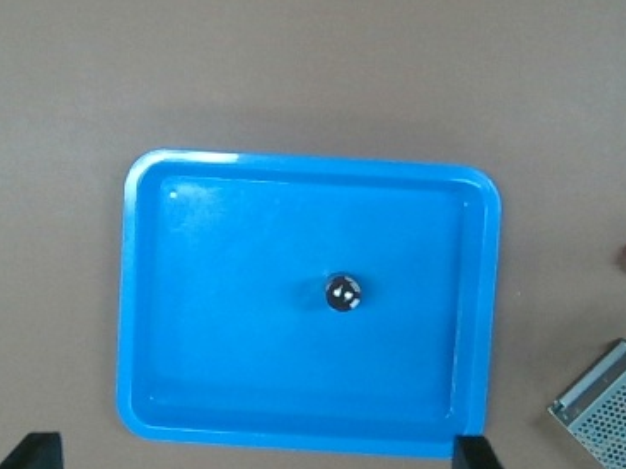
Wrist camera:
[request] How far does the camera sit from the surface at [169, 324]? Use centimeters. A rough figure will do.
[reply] 61
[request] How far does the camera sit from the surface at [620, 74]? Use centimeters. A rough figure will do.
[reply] 61
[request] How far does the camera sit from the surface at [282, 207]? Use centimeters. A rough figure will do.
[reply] 61
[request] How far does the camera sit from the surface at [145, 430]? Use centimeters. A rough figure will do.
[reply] 59
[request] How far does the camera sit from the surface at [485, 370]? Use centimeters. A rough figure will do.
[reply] 60
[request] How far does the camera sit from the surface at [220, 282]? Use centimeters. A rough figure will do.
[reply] 61
